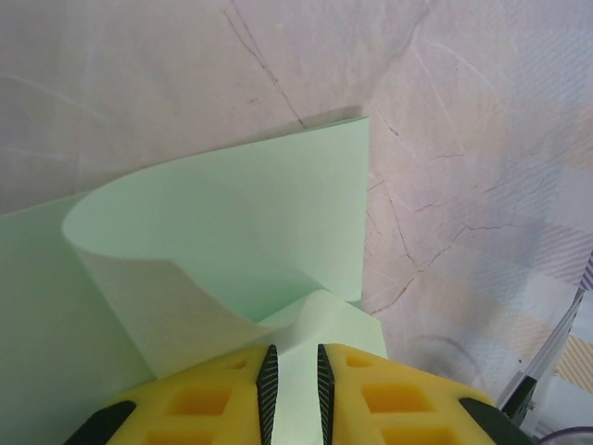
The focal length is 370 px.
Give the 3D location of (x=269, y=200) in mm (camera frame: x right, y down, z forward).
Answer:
(-5, -5, 77)

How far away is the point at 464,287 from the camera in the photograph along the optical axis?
0.177 metres

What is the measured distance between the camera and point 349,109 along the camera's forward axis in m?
0.085

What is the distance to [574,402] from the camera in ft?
1.963

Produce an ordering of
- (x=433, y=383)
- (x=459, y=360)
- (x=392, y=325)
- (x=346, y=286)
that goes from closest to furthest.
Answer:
(x=433, y=383) → (x=346, y=286) → (x=392, y=325) → (x=459, y=360)

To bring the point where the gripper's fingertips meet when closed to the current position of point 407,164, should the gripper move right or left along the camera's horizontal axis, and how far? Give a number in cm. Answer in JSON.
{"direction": "right", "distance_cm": 3.4}

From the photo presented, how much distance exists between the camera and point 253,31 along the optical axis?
6.3 centimetres

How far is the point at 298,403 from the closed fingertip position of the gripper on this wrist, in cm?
2.3

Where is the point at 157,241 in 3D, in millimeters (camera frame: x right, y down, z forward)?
(-23, 3, 63)

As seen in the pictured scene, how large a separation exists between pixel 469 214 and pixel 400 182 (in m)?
0.061

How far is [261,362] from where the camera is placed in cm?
7.7

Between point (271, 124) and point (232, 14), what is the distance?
0.020 meters

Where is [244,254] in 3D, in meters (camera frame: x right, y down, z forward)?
(-0.010, 0.006, 0.077)

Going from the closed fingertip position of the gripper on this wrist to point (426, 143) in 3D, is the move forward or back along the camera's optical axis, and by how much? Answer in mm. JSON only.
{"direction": "forward", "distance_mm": 19}

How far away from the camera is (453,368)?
208 millimetres

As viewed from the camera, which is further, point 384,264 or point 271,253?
point 384,264

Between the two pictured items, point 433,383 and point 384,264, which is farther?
point 384,264

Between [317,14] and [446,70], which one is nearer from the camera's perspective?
[317,14]

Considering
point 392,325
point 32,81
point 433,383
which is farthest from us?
point 392,325

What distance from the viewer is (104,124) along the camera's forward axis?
0.170 feet

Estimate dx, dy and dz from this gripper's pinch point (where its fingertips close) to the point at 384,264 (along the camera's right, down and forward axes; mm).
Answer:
(30, -22, 25)

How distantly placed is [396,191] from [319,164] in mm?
36

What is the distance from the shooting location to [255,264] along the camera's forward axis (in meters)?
0.080

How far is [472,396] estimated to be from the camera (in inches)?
2.46

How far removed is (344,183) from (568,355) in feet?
2.291

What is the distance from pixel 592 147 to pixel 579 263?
20.7 centimetres
